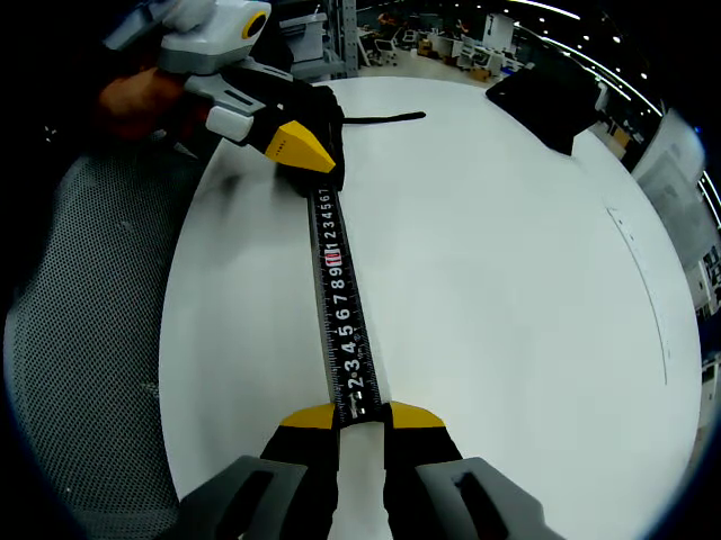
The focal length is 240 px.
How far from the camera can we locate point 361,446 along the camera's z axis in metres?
0.12

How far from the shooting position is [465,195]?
0.19m

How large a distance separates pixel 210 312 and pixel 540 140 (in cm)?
48.8

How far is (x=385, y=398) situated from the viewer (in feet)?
0.42

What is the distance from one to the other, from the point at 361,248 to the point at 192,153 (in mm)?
300

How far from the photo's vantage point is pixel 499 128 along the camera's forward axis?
0.26 m

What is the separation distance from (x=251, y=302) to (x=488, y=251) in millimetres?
181

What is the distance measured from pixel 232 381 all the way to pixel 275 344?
0.135 ft

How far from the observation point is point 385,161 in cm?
21.6

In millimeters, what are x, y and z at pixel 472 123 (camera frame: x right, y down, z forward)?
(158, -234, 259)

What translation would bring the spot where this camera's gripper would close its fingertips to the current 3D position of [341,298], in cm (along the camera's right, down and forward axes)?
(-1.6, -5.4, 1.1)

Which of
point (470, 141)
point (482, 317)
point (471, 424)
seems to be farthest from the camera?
point (470, 141)

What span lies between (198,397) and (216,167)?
264 mm

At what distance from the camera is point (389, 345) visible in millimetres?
141

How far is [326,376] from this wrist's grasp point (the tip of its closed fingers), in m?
0.03

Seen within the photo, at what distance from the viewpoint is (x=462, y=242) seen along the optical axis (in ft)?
0.56

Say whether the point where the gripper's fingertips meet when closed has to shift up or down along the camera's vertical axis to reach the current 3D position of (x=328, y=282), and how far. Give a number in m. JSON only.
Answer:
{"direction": "up", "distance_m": 0.063}

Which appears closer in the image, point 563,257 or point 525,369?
point 525,369

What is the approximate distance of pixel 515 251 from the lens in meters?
0.17

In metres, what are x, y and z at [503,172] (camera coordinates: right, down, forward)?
(0.152, -0.123, 0.207)

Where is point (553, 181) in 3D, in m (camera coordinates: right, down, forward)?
(0.234, -0.128, 0.203)

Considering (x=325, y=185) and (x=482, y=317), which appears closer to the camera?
(x=482, y=317)

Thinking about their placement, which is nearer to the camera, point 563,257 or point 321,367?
point 321,367

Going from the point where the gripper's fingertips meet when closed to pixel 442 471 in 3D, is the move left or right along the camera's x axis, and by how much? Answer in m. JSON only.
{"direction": "right", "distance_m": 0.019}

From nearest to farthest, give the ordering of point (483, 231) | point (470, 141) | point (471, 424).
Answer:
1. point (471, 424)
2. point (483, 231)
3. point (470, 141)

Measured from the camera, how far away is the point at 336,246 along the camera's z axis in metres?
0.15

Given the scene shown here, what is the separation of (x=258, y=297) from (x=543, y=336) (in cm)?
20.9
